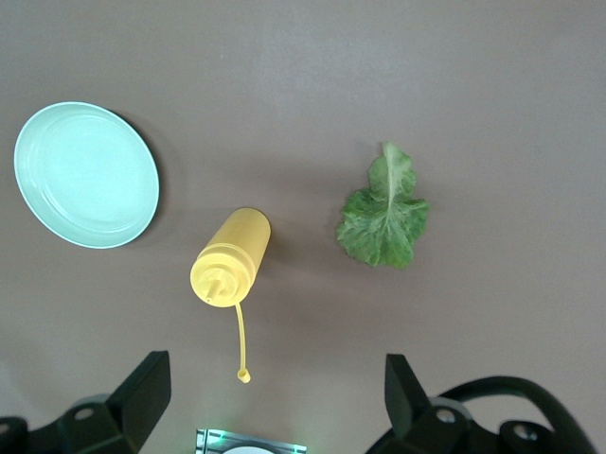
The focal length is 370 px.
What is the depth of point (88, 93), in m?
0.478
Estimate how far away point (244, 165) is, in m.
0.495
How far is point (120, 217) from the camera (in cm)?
52.2
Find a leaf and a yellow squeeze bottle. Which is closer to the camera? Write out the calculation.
Leaf: pixel (382, 226), depth ≈ 49.1 cm
Yellow squeeze bottle: pixel (225, 267), depth ≈ 36.1 cm
Depths: 36.1 < 49.1
Closer: yellow squeeze bottle
